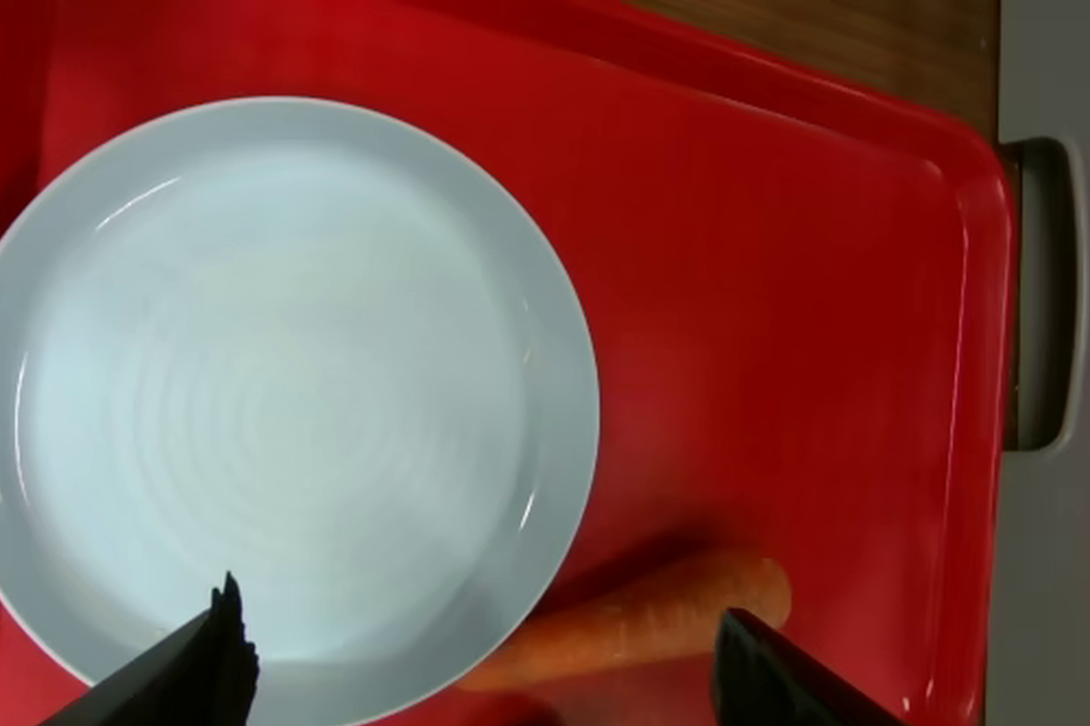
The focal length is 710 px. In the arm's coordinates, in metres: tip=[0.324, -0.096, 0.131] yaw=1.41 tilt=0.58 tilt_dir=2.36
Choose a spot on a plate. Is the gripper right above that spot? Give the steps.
Plate: pixel (271, 391)
Where the gripper would land: (325, 502)
Error right in the picture ≈ -0.016 m
Error up in the picture ≈ 0.036 m
Picture right, in the arm's axes = (cos(yaw), sin(yaw)) = (cos(1.41), sin(1.41)) = (0.160, 0.987)
Picture up, in the arm's axes = (-sin(yaw), cos(yaw)) = (-0.987, 0.160)
Move = error right * picture right + error up * picture up = -0.016 * (0.160, 0.987) + 0.036 * (-0.987, 0.160) = (-0.038, -0.010) m
Goal = tip + move = (0.324, -0.096) + (-0.038, -0.010) = (0.286, -0.106) m
Distance to move = sqrt((-0.038)^2 + (-0.010)^2) = 0.039 m
Lined up (within 0.02 m)? 0.039 >= 0.02, so no
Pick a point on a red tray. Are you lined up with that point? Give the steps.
Red tray: pixel (770, 208)
Where the gripper would land: (325, 502)
Error right in the picture ≈ 0.180 m
Error up in the picture ≈ 0.113 m
Picture right, in the arm's axes = (cos(yaw), sin(yaw)) = (cos(1.41), sin(1.41)) = (0.160, 0.987)
Picture up, in the arm's axes = (-sin(yaw), cos(yaw)) = (-0.987, 0.160)
Move = error right * picture right + error up * picture up = 0.180 * (0.160, 0.987) + 0.113 * (-0.987, 0.160) = (-0.083, 0.196) m
Goal = tip + move = (0.324, -0.096) + (-0.083, 0.196) = (0.241, 0.100) m
Distance to move = sqrt((-0.083)^2 + 0.196^2) = 0.213 m
Lined up (within 0.02 m)? 0.213 >= 0.02, so no
